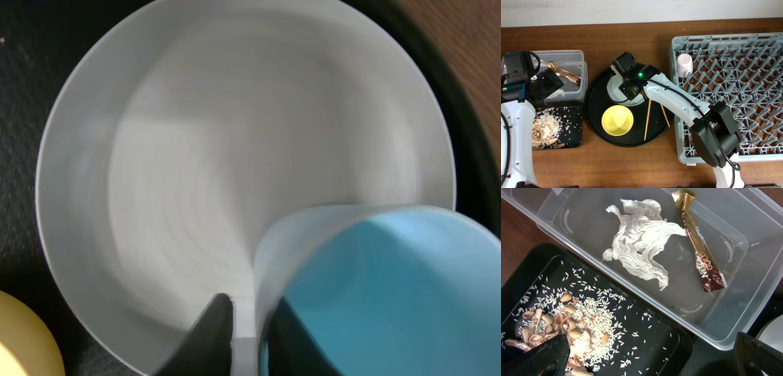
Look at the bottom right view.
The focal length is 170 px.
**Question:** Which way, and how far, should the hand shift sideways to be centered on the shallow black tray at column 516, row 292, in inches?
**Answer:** left: 8.2 in

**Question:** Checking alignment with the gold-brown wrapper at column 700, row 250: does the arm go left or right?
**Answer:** right

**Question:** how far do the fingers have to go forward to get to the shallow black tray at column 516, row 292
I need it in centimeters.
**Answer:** 15.2 cm

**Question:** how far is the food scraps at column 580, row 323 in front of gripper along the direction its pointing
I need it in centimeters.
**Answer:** 13.9 cm

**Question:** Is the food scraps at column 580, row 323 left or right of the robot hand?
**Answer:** left

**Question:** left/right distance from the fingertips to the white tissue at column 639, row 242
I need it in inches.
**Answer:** left: 0.7 in

